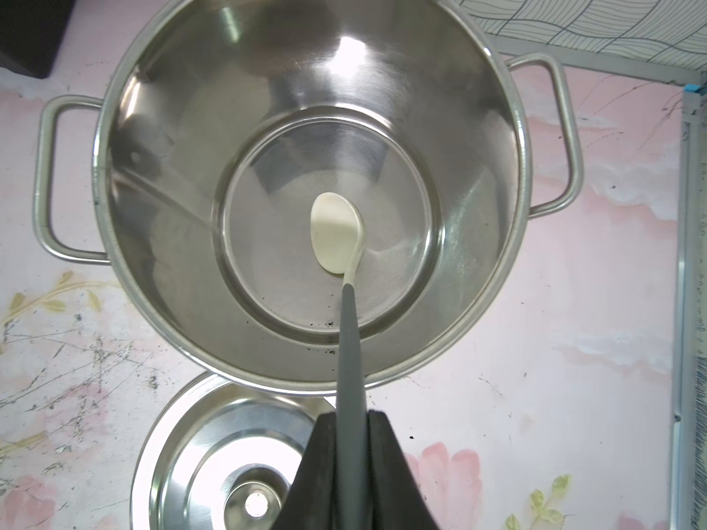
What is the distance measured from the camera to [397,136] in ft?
1.121

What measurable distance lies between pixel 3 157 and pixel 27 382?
0.248 m

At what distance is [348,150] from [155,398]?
336mm

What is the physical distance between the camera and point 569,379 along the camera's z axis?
1.111ft

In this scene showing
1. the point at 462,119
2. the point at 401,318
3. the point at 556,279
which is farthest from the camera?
the point at 556,279

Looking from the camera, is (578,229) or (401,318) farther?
(578,229)

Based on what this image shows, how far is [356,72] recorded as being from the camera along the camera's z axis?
0.930 ft

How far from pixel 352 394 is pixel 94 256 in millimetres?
174

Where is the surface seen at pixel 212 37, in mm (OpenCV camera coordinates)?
(-103, -155, 211)

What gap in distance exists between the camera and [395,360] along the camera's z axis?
17.6cm

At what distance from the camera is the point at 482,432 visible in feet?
1.083

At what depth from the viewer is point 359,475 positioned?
7.0cm

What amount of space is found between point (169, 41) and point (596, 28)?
1.565ft

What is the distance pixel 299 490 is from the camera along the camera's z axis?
0.214 ft

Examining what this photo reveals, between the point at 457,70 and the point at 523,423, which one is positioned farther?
the point at 523,423

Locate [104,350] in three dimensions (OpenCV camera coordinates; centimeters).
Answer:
(-27.6, 8.8, 32.4)

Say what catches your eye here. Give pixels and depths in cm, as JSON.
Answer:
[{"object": "spoon", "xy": [348, 316], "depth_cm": 14.2}]

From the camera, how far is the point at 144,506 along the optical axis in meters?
0.307
